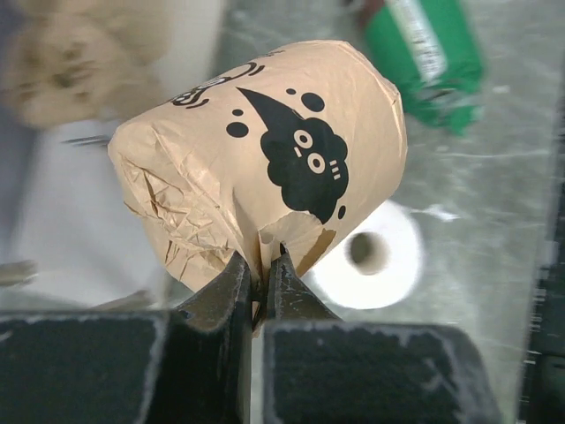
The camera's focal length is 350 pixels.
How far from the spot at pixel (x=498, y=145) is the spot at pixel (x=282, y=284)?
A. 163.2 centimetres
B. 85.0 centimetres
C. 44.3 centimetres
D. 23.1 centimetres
C. 44.3 centimetres
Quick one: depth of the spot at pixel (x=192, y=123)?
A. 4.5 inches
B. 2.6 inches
A. 4.5 inches
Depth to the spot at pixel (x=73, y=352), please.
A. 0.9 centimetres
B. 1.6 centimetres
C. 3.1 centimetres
C. 3.1 centimetres
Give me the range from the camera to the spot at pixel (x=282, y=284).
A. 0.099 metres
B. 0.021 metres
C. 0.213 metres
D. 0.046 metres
A. 0.099 metres
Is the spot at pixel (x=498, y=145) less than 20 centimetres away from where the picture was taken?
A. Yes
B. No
B. No
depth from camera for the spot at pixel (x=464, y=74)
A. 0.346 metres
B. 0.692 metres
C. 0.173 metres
A. 0.346 metres
